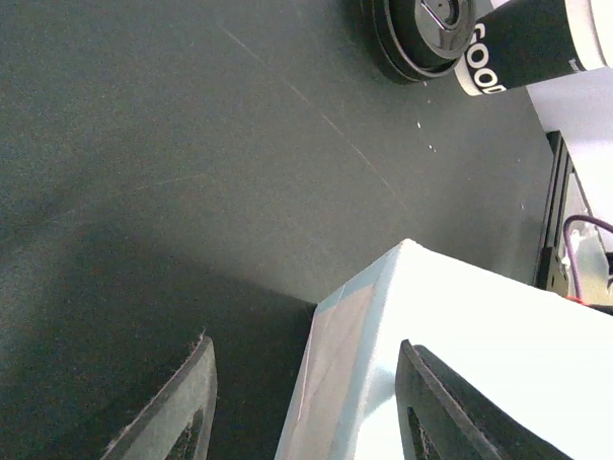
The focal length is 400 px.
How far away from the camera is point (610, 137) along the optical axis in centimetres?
56.2

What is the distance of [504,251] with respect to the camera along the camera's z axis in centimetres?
39.6

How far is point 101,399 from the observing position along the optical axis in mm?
138

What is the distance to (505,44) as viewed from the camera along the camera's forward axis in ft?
1.06

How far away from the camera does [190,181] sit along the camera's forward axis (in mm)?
170

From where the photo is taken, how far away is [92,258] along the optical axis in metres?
0.14

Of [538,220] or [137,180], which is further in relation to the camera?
[538,220]

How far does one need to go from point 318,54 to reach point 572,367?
7.85 inches

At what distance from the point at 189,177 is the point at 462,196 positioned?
25.5 cm

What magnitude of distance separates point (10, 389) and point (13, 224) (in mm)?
51

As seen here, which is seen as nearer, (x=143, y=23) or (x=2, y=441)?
(x=2, y=441)

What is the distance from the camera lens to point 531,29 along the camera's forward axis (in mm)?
308

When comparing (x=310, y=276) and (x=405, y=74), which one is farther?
(x=405, y=74)

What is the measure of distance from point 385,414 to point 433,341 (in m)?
0.02

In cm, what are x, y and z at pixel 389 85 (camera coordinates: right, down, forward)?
(5.9, -10.3, 28.3)

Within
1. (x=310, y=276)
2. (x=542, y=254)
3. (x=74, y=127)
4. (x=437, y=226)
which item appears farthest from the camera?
(x=542, y=254)

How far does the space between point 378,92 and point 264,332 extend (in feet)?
0.59

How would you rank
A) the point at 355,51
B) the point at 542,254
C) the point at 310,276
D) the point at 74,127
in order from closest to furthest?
the point at 74,127 → the point at 310,276 → the point at 355,51 → the point at 542,254

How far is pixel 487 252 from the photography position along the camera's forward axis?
36.9 centimetres

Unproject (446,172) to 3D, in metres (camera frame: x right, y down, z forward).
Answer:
(0.115, -0.047, 0.329)

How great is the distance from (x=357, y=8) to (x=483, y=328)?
23.5cm

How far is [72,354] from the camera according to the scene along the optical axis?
133 millimetres

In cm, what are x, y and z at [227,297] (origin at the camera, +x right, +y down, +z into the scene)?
(-3.5, 3.0, 17.7)
